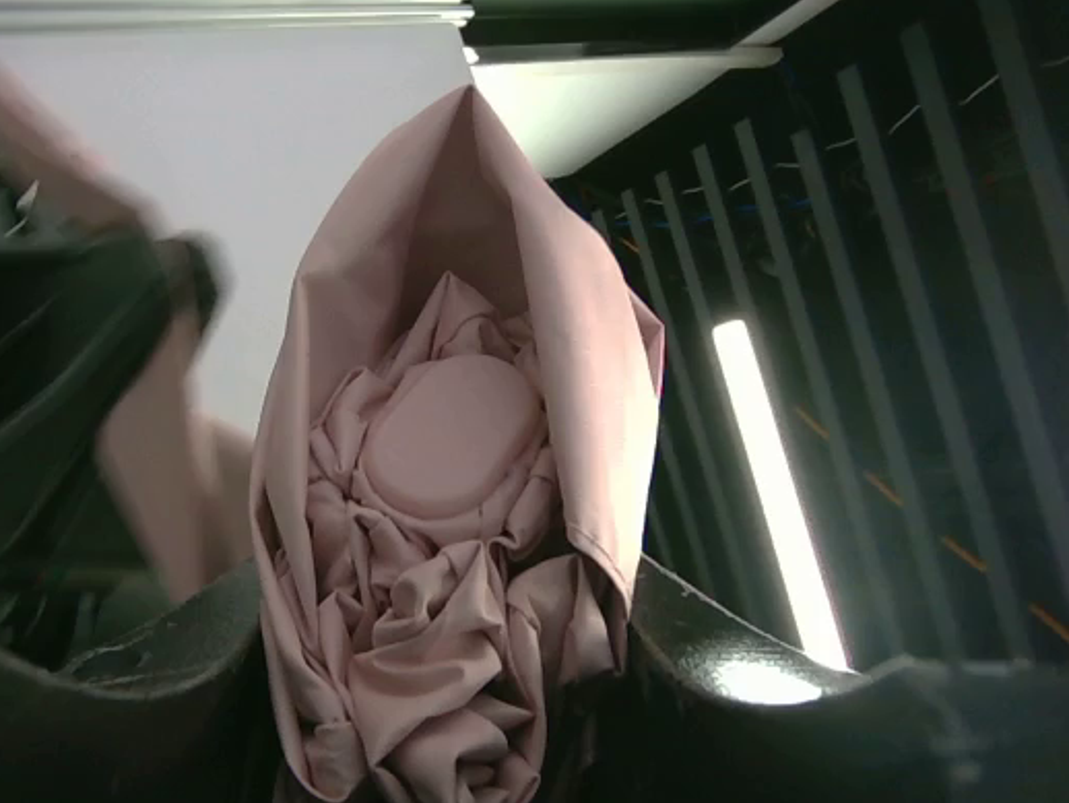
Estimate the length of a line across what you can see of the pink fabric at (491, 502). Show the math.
Physical size: about 4.1 cm
Edge pixels: (253, 469), (641, 524)
Apparent size = sqrt((641 - 253)^2 + (524 - 469)^2) = 392 px
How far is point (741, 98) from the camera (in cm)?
196.3
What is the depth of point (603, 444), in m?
0.084
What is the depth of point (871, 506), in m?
1.965
